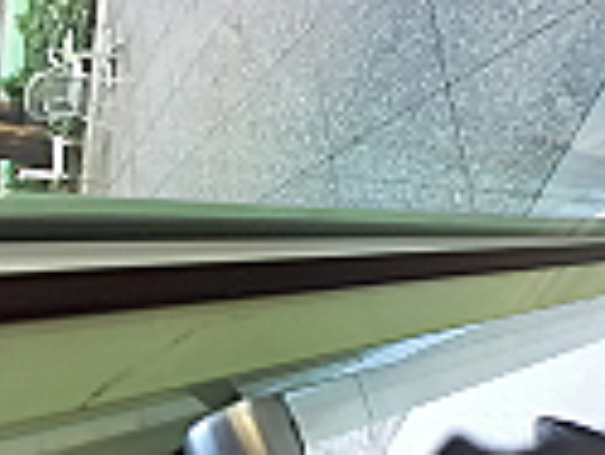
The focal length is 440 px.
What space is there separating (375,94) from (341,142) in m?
0.212

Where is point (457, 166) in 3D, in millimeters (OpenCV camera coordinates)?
(443, -173, 1225)

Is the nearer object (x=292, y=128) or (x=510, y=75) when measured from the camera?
(x=510, y=75)

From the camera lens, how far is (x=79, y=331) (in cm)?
14.9

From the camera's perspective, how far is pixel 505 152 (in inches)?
44.31

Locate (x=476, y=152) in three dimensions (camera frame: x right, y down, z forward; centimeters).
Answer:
(48.2, -20.8, 118.2)

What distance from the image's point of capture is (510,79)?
1.112m

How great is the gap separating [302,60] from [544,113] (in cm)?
99.9

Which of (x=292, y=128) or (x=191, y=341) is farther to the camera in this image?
(x=292, y=128)

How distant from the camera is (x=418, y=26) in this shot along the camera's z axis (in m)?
1.342

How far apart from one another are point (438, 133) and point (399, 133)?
0.142 metres

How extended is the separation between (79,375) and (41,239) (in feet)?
0.158

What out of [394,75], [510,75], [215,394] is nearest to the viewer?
[215,394]

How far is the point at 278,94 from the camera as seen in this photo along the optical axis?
1.858m

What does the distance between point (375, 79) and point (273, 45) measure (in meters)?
0.644

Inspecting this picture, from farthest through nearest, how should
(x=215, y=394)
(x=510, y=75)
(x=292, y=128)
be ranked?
(x=292, y=128)
(x=510, y=75)
(x=215, y=394)

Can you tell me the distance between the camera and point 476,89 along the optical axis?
118.6cm

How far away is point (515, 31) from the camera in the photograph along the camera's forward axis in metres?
1.105

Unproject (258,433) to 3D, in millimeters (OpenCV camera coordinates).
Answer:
(-15, 73, 156)

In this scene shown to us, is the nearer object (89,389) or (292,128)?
(89,389)

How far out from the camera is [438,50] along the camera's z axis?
1.282 meters

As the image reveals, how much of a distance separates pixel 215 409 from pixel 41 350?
68 mm

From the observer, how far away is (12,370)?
138mm
